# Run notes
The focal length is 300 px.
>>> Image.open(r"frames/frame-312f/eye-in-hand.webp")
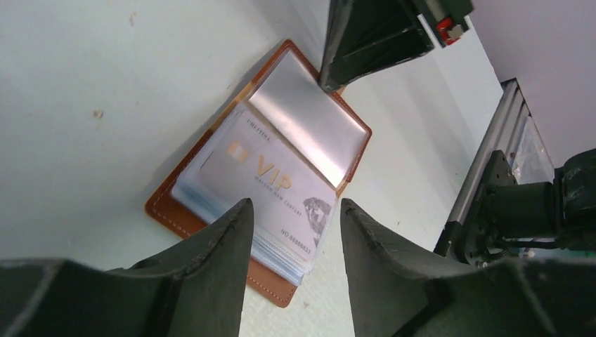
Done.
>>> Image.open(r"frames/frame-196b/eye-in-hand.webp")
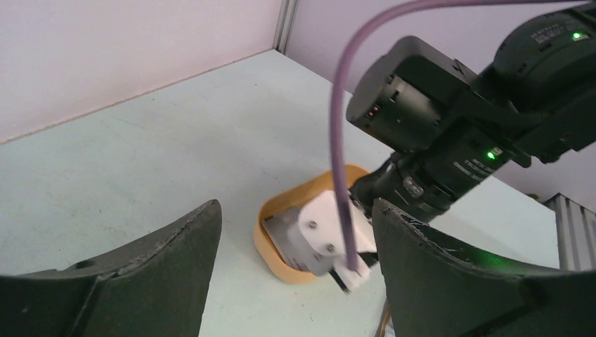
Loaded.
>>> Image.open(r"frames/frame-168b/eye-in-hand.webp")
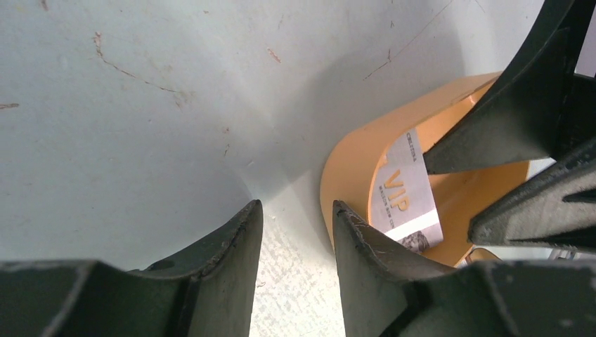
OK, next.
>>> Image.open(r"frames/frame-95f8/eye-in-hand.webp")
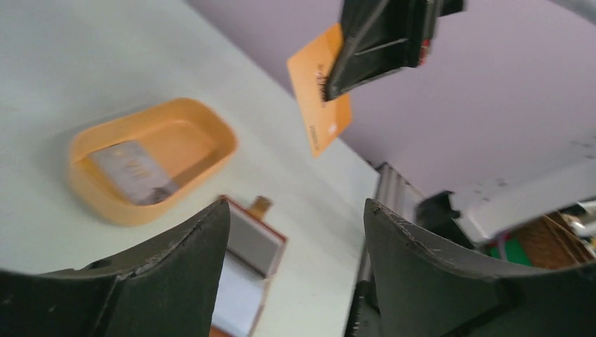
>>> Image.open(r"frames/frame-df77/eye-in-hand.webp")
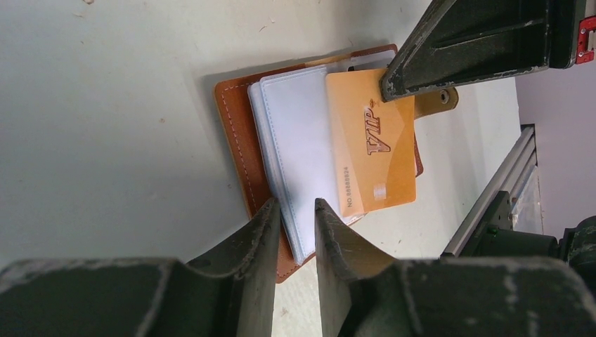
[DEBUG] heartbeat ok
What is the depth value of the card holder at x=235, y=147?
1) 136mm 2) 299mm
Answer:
1
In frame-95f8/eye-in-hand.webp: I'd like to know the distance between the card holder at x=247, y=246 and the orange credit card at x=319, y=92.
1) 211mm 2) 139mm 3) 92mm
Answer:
1
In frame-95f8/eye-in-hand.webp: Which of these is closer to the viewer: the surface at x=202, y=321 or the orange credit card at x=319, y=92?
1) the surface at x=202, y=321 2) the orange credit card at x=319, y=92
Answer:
1
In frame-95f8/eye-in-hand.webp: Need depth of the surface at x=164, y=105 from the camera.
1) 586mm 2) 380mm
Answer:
2
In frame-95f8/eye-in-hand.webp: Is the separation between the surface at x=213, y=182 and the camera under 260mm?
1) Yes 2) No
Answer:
2
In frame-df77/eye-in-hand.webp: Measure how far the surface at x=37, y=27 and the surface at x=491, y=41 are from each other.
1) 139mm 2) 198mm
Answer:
2
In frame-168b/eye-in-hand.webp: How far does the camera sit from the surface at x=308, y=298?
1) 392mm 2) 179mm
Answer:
2
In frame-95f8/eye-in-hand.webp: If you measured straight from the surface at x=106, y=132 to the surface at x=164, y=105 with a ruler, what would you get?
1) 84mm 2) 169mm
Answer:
1
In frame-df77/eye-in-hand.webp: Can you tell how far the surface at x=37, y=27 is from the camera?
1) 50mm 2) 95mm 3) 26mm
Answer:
2
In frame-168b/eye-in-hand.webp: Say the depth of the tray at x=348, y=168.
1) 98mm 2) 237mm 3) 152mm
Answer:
3
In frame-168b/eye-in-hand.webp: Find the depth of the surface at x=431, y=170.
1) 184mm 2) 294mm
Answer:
1
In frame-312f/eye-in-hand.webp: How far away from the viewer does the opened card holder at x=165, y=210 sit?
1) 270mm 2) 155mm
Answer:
2
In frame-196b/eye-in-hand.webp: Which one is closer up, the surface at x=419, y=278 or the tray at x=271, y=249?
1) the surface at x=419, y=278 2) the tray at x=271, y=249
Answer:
1
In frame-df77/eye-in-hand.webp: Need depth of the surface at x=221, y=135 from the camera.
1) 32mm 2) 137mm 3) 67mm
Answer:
2
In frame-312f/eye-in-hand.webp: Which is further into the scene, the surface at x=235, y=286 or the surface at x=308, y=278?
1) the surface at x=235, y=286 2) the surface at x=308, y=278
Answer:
2
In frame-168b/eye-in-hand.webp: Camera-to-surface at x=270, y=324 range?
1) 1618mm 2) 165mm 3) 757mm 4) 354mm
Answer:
2
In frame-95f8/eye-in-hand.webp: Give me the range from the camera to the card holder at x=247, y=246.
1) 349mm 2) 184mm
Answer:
1
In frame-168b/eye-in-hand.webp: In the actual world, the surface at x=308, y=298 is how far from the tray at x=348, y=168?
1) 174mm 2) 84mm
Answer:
2
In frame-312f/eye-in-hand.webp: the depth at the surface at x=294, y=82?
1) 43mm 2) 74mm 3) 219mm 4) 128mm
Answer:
3
